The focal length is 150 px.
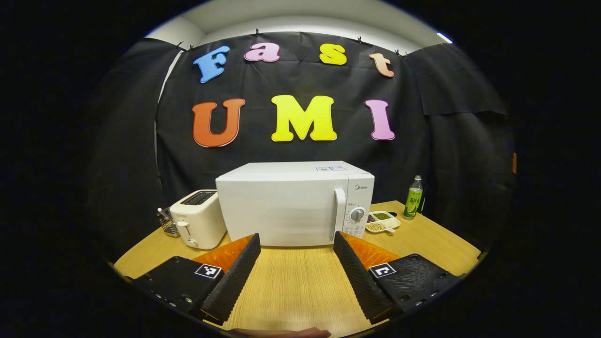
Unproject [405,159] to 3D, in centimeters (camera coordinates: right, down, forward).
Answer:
(66.8, -8.6, 77.1)

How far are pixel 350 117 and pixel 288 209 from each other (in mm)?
655

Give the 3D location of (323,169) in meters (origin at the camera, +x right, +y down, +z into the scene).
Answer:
(0.068, -0.006, 0.417)

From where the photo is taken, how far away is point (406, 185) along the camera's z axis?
0.80 m

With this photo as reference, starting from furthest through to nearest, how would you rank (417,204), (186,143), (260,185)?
1. (186,143)
2. (417,204)
3. (260,185)

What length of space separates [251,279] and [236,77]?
1.00 metres

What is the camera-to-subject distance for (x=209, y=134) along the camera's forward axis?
2.147ft

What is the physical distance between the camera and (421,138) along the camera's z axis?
29.24 inches

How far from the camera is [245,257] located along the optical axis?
99mm

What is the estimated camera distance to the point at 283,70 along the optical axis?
0.67 metres

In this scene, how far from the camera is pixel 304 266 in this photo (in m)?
0.30

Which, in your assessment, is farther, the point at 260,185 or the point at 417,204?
the point at 417,204

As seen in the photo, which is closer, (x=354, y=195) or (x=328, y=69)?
(x=354, y=195)

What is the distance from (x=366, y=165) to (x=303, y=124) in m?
0.42

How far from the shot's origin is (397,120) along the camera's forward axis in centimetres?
73.4

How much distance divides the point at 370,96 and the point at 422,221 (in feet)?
2.60

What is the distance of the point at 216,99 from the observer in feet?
2.10

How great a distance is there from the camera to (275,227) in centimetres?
35.7

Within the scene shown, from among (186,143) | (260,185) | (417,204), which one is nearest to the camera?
(260,185)

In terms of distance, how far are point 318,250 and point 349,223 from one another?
0.413 feet

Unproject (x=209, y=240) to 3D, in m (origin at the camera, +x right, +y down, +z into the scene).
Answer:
(-0.254, 0.219, 0.326)

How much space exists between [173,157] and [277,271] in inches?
31.82

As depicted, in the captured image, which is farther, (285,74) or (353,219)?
(285,74)
